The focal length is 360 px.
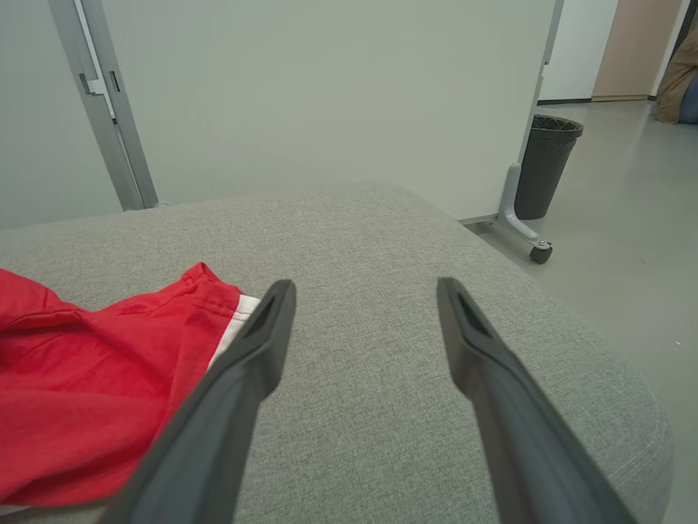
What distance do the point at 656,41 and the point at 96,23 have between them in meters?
4.64

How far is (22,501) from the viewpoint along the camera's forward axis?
16.0 centimetres

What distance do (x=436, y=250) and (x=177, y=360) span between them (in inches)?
10.11

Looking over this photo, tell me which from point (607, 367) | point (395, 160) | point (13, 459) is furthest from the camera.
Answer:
point (395, 160)

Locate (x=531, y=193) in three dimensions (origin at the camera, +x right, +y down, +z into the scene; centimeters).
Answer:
(62.2, -23.4, 120.3)

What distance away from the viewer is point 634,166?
177.8 centimetres

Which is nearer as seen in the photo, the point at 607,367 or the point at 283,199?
the point at 607,367

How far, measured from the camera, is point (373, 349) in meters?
0.25

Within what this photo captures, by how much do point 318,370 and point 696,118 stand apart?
345.7 cm

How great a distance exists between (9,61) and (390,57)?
68.0 cm

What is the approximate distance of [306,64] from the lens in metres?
0.71

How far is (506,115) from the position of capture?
3.009 ft

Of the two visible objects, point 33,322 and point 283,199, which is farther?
point 283,199

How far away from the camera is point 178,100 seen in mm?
673

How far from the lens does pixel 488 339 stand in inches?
3.20

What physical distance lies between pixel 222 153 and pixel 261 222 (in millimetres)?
421

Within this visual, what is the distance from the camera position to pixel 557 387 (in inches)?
9.27

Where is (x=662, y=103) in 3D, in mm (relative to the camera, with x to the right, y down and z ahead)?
(2338, -1182, 2546)

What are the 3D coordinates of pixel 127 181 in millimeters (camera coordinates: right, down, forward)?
(-441, -161, 713)

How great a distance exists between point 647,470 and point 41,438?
0.34 m

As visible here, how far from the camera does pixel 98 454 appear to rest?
0.565ft

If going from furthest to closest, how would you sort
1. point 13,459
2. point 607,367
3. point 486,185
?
point 486,185 → point 607,367 → point 13,459

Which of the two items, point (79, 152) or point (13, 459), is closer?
point (13, 459)
